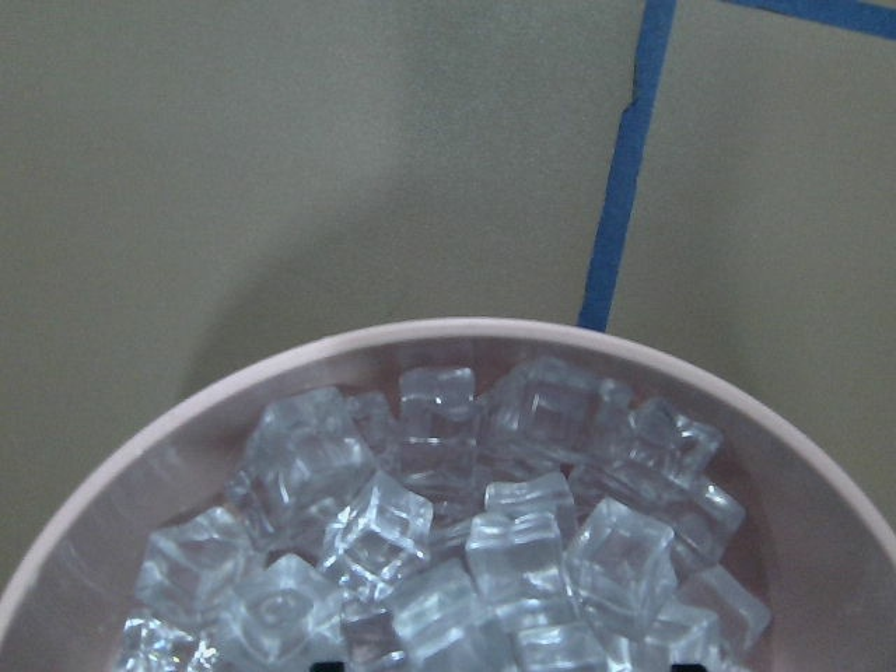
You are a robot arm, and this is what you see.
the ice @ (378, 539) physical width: 3.1 cm.
